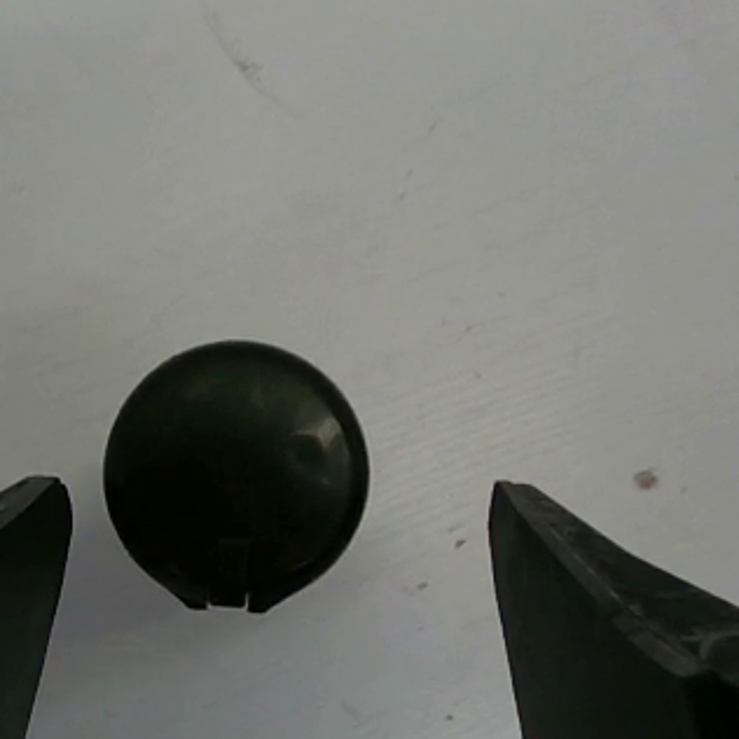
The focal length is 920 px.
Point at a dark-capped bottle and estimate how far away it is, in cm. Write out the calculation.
Pixel: (235, 473)
Edge pixels: (142, 381), (329, 568)
Size in the image = sqrt((329 - 142)^2 + (568 - 381)^2) = 264 px
True size: about 4.1 cm
Depth = focal length * true size / size in the image = 920 * 4.1 / 264 = 14.3 cm
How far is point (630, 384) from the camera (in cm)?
25.7
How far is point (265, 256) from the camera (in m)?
0.26
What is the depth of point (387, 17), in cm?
26.9
